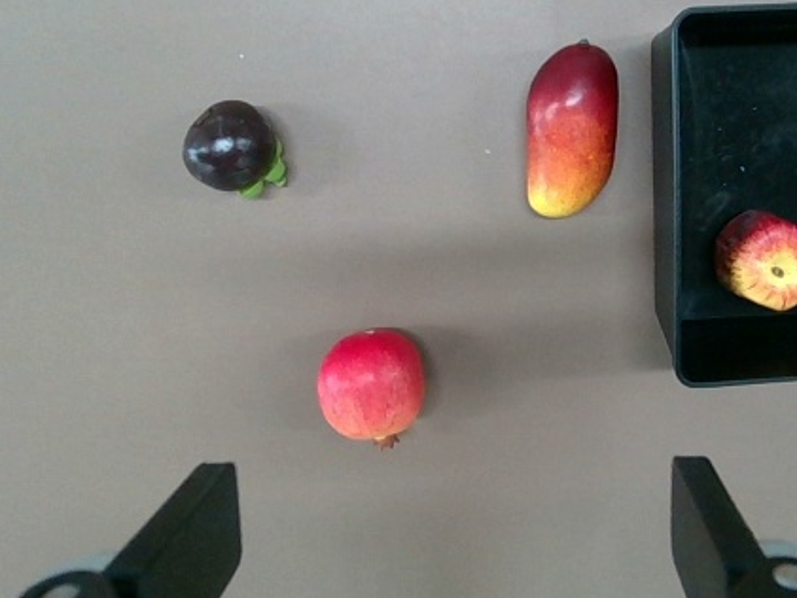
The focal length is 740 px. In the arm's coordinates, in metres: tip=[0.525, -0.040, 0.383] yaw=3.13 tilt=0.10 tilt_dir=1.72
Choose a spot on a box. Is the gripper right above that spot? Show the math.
Box: pixel (669, 212)
Going straight down, the gripper lands at: (484, 188)
Gap right in the picture ≈ 0.121 m
Gap up in the picture ≈ -0.006 m
Picture right, in the arm's axes = (cos(yaw), sin(yaw)) = (cos(3.13), sin(3.13)) = (-1.000, 0.012)
Picture up, in the arm's axes = (-sin(yaw), cos(yaw)) = (-0.012, -1.000)
Move = gap right × picture right + gap up × picture up = 0.121 × (-1.000, 0.012) + (-0.006) × (-0.012, -1.000) = (-0.121, 0.007) m
New position = tip + move = (0.525, -0.040) + (-0.121, 0.007) = (0.404, -0.033) m
Distance to move = √((-0.121)² + 0.007²) = 0.121 m
Lined up (within 0.02 m)? 0.121 ≥ 0.02, so no
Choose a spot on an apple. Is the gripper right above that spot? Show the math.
Apple: pixel (769, 262)
Going straight down, the gripper lands at: (484, 188)
Gap right in the picture ≈ 0.196 m
Gap up in the picture ≈ -0.045 m
Picture right, in the arm's axes = (cos(yaw), sin(yaw)) = (cos(3.13), sin(3.13)) = (-1.000, 0.012)
Picture up, in the arm's axes = (-sin(yaw), cos(yaw)) = (-0.012, -1.000)
Move = gap right × picture right + gap up × picture up = 0.196 × (-1.000, 0.012) + (-0.045) × (-0.012, -1.000) = (-0.195, 0.047) m
New position = tip + move = (0.525, -0.040) + (-0.195, 0.047) = (0.330, 0.007) m
Distance to move = √((-0.195)² + 0.047²) = 0.201 m
Lined up (within 0.02 m)? 0.201 ≥ 0.02, so no
